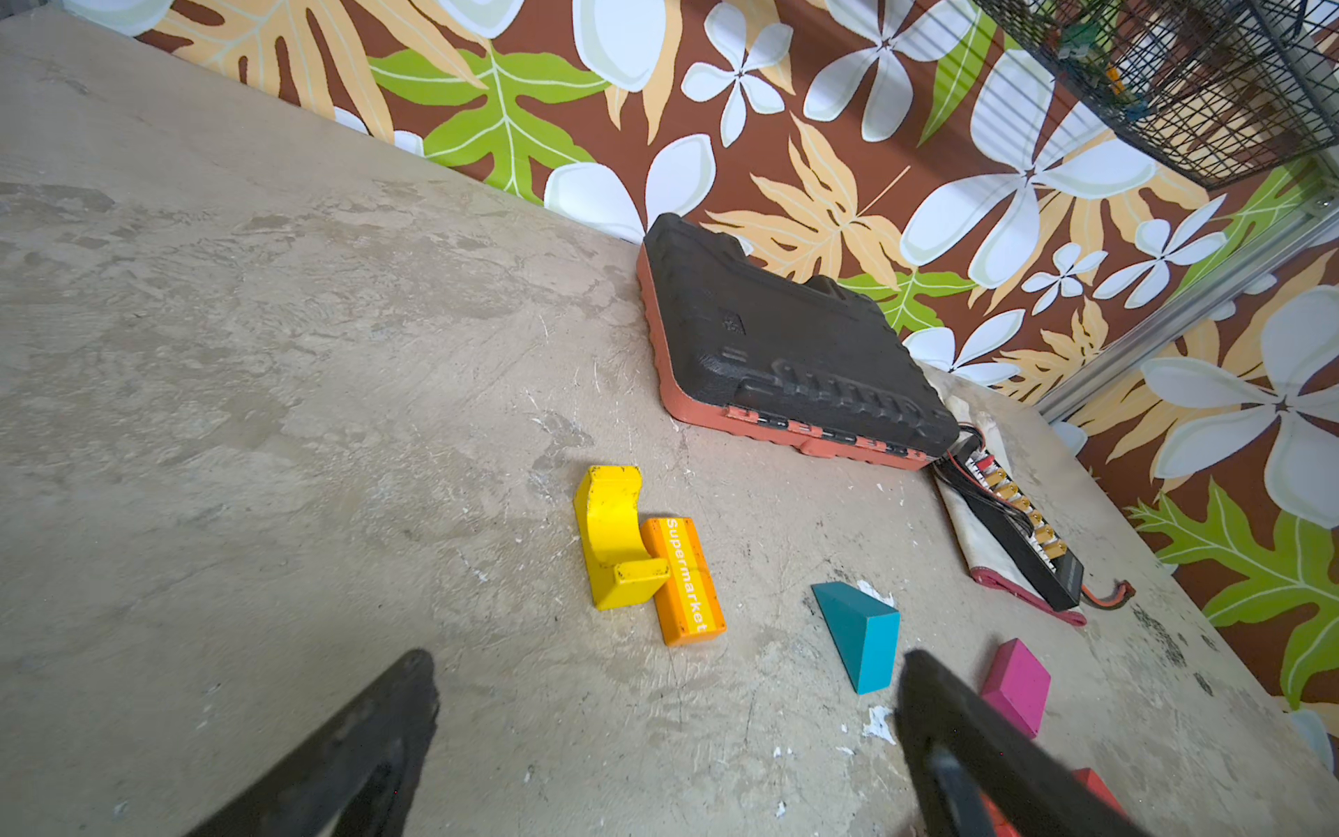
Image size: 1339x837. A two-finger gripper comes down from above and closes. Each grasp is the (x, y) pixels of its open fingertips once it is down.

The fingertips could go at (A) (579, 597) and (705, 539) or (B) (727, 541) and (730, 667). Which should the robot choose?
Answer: A

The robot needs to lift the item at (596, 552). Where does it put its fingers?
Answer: [[573, 585], [706, 541]]

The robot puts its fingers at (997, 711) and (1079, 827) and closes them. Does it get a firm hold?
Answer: No

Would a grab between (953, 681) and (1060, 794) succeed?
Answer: No

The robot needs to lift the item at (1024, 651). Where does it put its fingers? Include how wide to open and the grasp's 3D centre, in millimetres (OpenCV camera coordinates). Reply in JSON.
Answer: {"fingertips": [[978, 650], [1043, 727]], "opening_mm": 51, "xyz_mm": [226, 168, 308]}

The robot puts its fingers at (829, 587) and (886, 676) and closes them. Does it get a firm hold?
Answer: No

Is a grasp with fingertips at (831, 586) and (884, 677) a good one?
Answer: No

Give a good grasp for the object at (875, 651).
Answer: [[811, 641], [911, 656]]

